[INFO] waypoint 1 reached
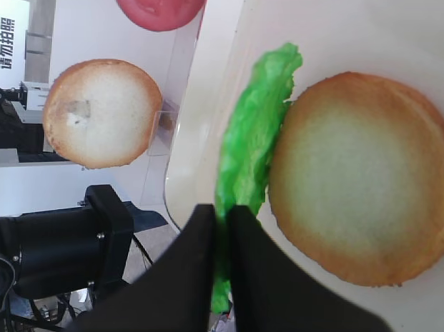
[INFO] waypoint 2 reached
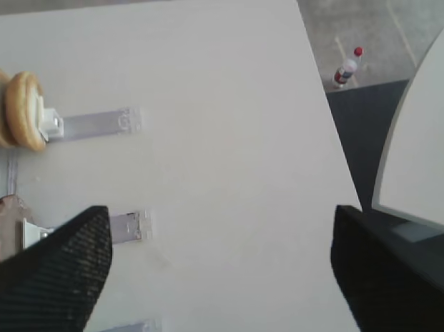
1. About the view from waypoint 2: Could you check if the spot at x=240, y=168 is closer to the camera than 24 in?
Yes
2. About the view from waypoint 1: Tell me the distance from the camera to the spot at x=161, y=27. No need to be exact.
10 in
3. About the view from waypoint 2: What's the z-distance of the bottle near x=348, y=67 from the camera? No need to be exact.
56 in
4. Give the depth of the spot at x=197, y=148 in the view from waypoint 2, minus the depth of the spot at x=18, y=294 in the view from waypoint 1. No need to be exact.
4 in
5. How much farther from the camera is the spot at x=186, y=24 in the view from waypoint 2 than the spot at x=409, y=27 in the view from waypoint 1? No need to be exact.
16 in
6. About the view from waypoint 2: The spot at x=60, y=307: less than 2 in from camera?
No
